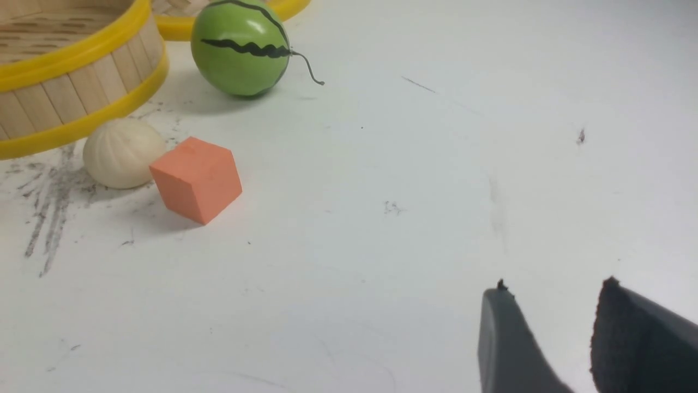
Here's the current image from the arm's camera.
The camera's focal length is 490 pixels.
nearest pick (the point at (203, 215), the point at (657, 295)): the point at (657, 295)
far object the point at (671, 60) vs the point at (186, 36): the point at (186, 36)
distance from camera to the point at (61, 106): 14.3 in
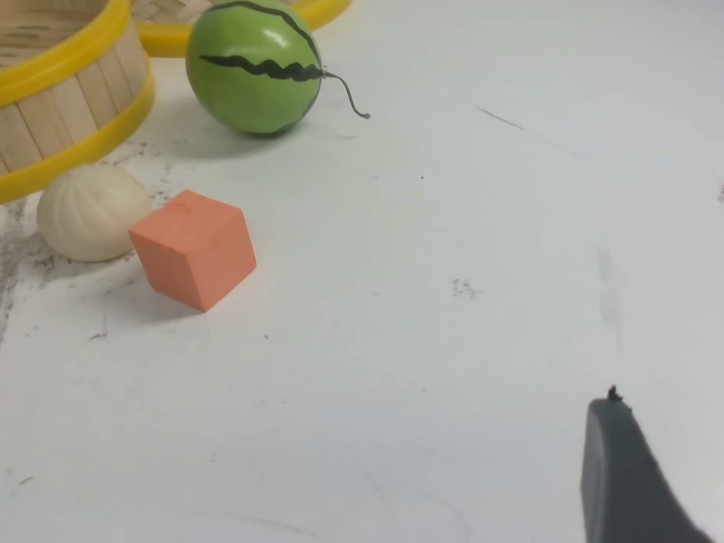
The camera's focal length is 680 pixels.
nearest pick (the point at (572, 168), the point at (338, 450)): the point at (338, 450)
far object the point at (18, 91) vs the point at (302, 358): the point at (18, 91)
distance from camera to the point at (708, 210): 13.1 in
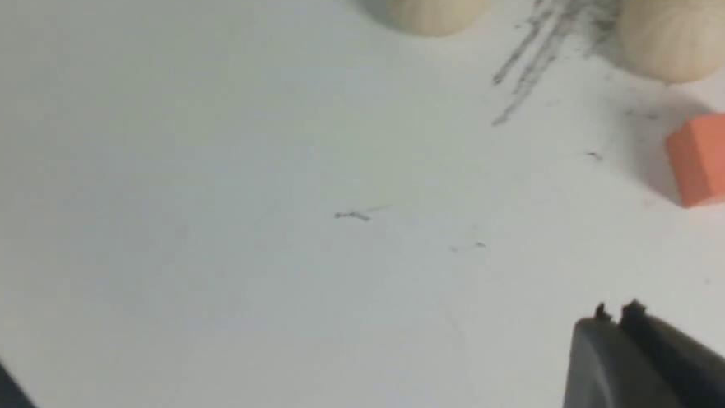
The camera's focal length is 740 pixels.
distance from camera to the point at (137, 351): 14.2 in
